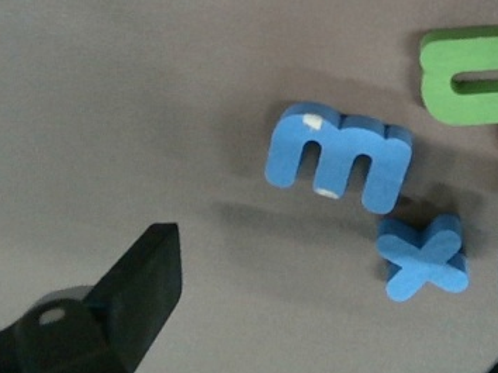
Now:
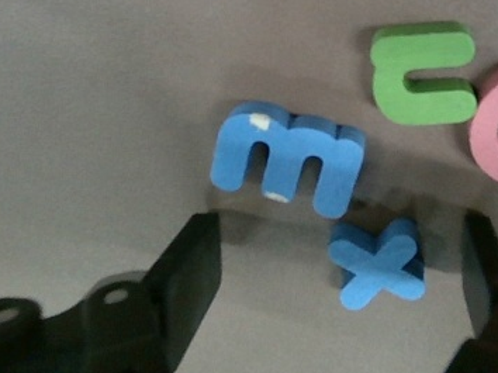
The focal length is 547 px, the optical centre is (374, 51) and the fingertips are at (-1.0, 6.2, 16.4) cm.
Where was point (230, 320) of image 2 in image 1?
[278, 310]
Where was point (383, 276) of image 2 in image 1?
[428, 269]
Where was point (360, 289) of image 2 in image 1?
[406, 281]
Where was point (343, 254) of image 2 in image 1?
[390, 248]
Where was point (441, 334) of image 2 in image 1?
[481, 324]
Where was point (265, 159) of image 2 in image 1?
[316, 157]
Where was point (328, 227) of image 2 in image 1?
[375, 221]
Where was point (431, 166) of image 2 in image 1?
[474, 164]
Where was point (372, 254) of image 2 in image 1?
[418, 248]
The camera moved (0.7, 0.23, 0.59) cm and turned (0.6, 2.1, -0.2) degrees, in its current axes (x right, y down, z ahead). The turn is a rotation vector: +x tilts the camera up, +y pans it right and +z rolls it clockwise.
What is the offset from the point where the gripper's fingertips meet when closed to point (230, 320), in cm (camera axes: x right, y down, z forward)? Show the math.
In image 1: (278, 310)
Lens distortion: small
With the camera's turn undone = (278, 310) rotated by (-0.6, -2.1, 0.2) degrees = (256, 319)
Disparity in x = 256 - 230 = 26 px
Pixels from centre = 256 - 374 = -118 px
Depth = (focal length * move right - pixels from centre * move ahead) / disparity = (547 * 0.7 - (-118) * 0.59) / 26 = (382.9 - (-69.62)) / 26 = 452.52 / 26 = 17.4 cm
Right of the camera = (x - centre x) * depth / focal length = (230 - 374) * 17.4 / 547 = -4.6 cm
Down from the camera = (y - centre y) * depth / focal length = (320 - 51) * 17.4 / 547 = 8.6 cm
From the fingertips = (right, down, depth) - fingertips = (-4.6, 8.6, 17.4) - (-1.0, 6.2, 16.4) = (-3.6, 2.4, 1.0) cm
Between the fingers? no
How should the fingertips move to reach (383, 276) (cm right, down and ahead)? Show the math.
In image 1: (428, 269)
Lens distortion: small
With the camera's turn undone = (428, 269) rotated by (-0.6, -2.1, 0.2) degrees = (407, 275)
Disparity in x = 407 - 383 = 24 px
Pixels from centre = 407 - 374 = 33 px
Depth = (focal length * move right - pixels from centre * move ahead) / disparity = (547 * 0.7 - 33 * 0.59) / 24 = (382.9 - 19.47) / 24 = 363.43 / 24 = 15.1 cm
Right of the camera = (x - centre x) * depth / focal length = (383 - 374) * 15.1 / 547 = 0.2 cm
Down from the camera = (y - centre y) * depth / focal length = (276 - 51) * 15.1 / 547 = 6.2 cm
From the fingertips = (right, down, depth) - fingertips = (0.2, 6.2, 15.1) - (-1.0, 6.2, 16.4) = (1.2, 0.0, -1.3) cm
Between the fingers? yes
